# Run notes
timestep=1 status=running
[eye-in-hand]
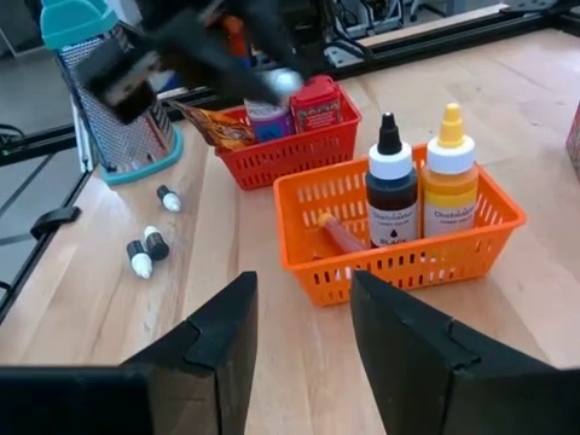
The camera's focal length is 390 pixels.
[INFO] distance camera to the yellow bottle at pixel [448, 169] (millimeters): 247
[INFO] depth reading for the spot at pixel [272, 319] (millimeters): 294
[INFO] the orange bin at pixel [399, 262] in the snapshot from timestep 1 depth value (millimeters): 259
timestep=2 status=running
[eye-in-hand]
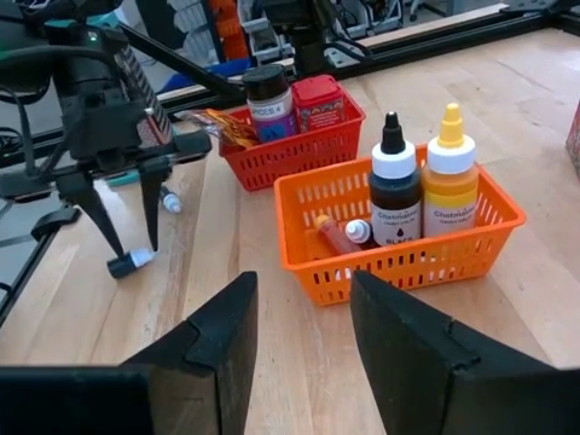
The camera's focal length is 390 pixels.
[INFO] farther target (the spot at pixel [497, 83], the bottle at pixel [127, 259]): spot at pixel [497, 83]
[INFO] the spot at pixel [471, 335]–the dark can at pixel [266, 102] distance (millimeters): 356
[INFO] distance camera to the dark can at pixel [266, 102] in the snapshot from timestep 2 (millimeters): 394
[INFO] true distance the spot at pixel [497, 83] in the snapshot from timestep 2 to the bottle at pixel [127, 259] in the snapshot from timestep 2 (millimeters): 493
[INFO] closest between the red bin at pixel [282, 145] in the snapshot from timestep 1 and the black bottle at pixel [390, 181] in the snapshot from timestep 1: black bottle
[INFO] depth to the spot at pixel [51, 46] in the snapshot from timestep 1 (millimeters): 426
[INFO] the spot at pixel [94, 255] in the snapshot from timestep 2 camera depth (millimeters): 406
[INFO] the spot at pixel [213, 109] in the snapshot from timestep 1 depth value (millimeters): 652
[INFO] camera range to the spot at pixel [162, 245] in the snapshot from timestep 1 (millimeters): 370
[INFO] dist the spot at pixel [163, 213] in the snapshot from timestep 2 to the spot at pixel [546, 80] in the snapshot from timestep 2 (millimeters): 491
